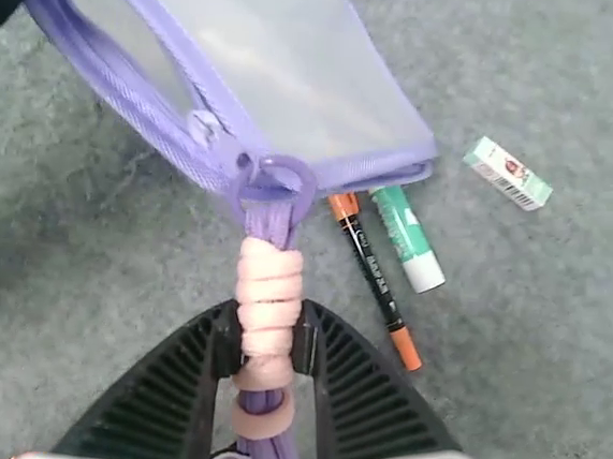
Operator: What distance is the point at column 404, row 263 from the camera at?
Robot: 29.9 cm.
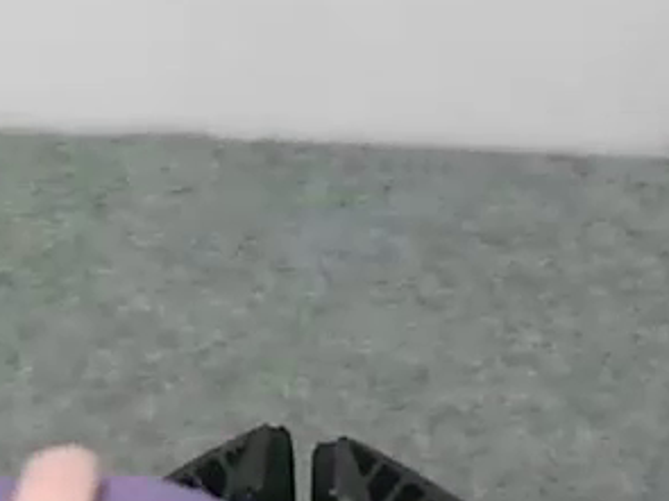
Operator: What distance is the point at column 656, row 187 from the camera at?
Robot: 50.9 cm.
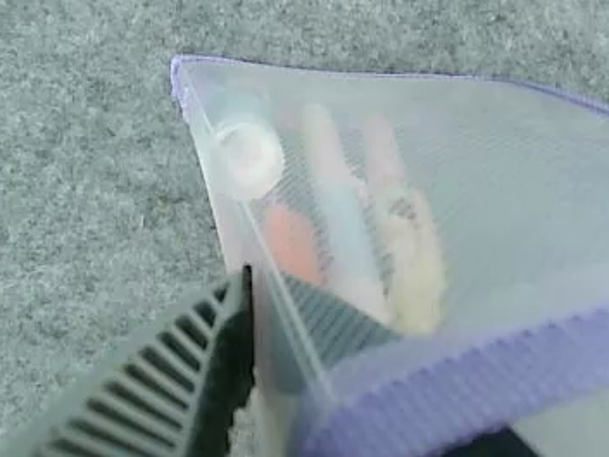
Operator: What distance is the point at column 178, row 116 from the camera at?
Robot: 26.6 cm.
